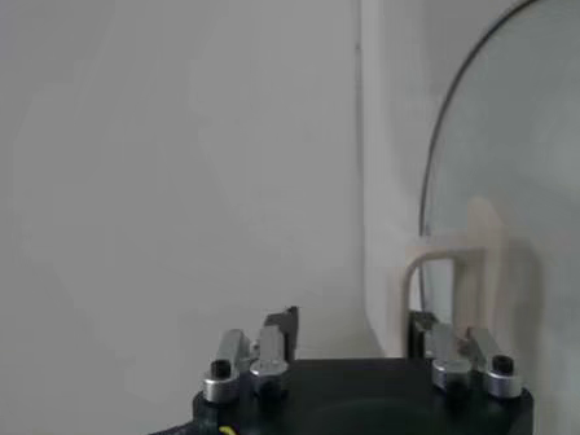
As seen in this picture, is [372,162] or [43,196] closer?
[372,162]

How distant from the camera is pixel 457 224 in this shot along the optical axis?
270 mm

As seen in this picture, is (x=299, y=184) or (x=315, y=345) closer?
(x=299, y=184)

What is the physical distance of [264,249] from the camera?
59.3cm

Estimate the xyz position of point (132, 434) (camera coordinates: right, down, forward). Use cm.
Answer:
(-23.5, 32.6, 65.6)

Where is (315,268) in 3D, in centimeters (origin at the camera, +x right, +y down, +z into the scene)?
(3.7, 7.2, 60.5)

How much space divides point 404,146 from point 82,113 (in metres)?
0.390

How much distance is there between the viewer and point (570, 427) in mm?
173

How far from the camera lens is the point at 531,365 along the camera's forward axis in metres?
0.196

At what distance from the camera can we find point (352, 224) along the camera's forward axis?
23.28 inches

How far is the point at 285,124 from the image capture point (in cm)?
55.1

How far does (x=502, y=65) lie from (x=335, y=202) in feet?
1.263

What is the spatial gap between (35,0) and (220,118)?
235mm

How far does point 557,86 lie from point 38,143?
0.559 metres

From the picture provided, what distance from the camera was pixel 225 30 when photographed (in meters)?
0.518

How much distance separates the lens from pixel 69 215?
1.851 ft

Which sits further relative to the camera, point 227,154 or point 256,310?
point 256,310
